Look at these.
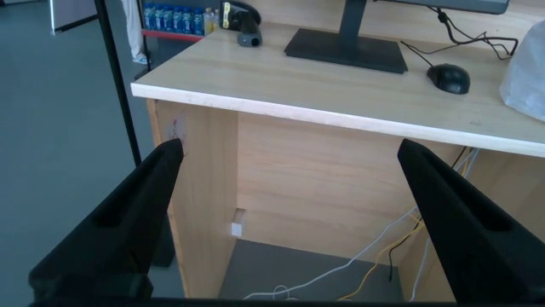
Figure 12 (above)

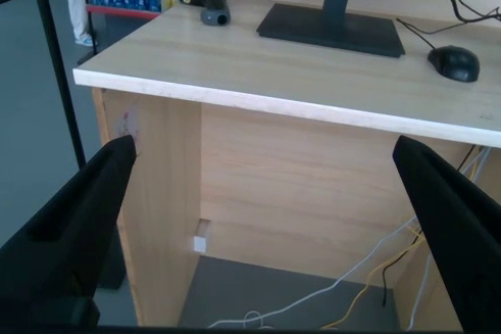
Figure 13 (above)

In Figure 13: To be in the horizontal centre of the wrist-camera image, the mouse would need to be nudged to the left.
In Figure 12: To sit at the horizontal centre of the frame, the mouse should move left.
